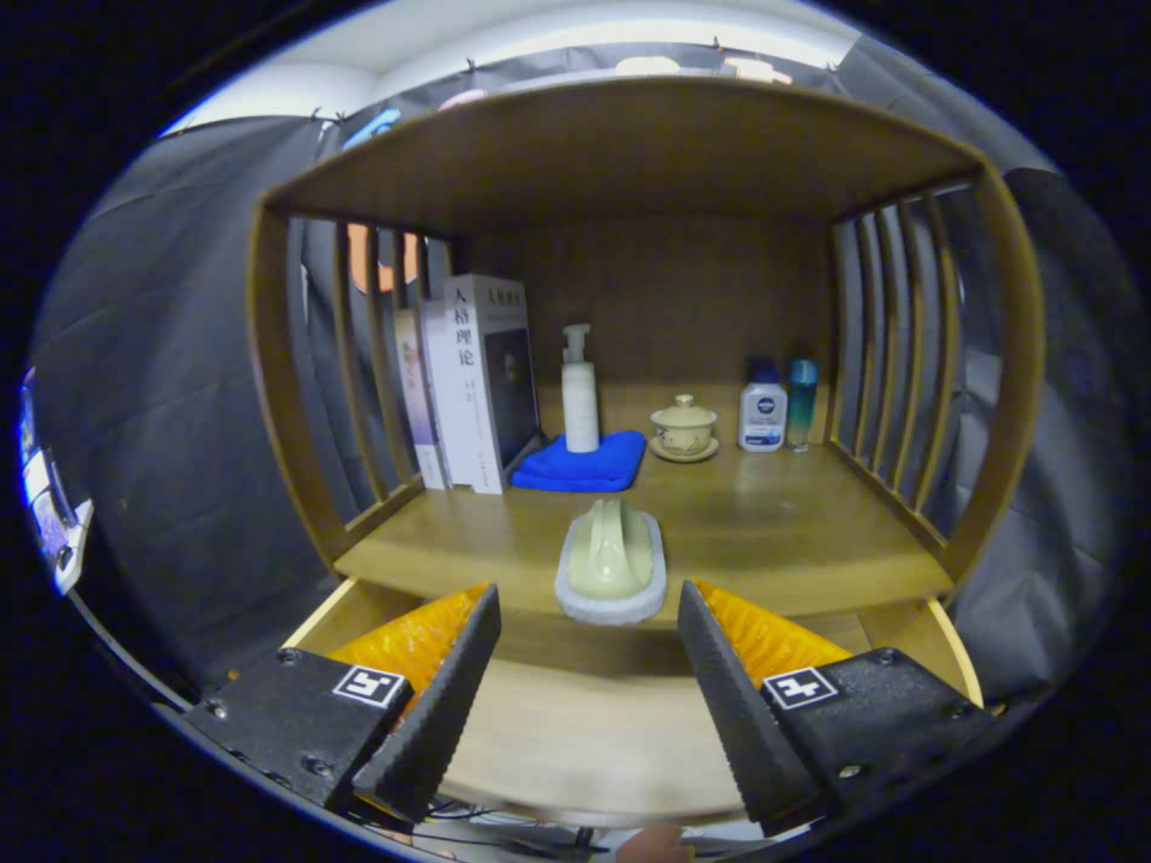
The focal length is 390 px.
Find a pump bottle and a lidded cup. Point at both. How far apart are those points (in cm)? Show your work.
Pump bottle: pixel (578, 396), depth ≈ 48.9 cm
Lidded cup: pixel (682, 428), depth ≈ 44.5 cm
Offset in the image plane ≈ 13.3 cm
Depth offset = 48.9 - 44.5 = 4.4 cm
Distance = √(offset in the image plane² + depth offset²) = √(13.3² + 4.4²) = 14.0 cm
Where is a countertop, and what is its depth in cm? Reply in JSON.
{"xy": [778, 527], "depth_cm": 30.8}
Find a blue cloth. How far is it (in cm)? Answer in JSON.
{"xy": [578, 466], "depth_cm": 43.2}
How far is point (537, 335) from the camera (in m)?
0.517
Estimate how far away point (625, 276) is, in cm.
47.0
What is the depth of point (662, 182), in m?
0.298
